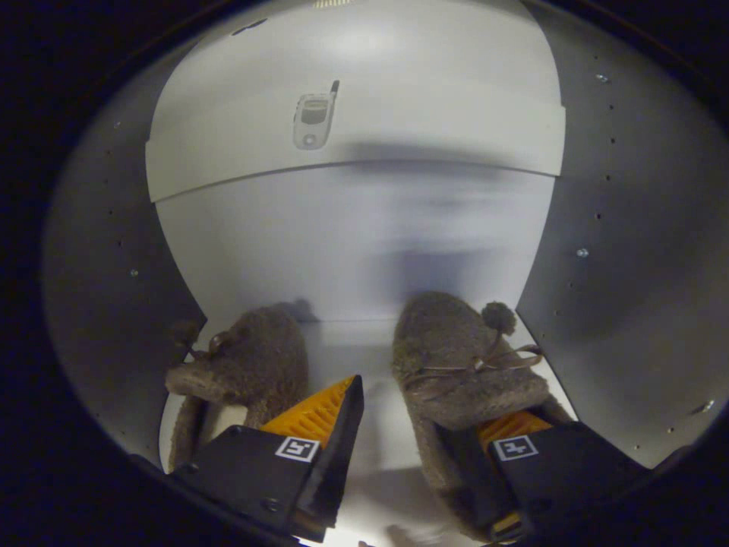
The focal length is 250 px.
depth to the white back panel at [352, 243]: 18.5 cm
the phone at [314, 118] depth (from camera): 13.0 cm
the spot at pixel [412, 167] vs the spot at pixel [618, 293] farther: The spot at pixel [412, 167]
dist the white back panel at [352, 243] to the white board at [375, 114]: 10.7 cm
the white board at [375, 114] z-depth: 12.7 cm
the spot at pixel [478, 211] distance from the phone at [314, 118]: 13.7 cm
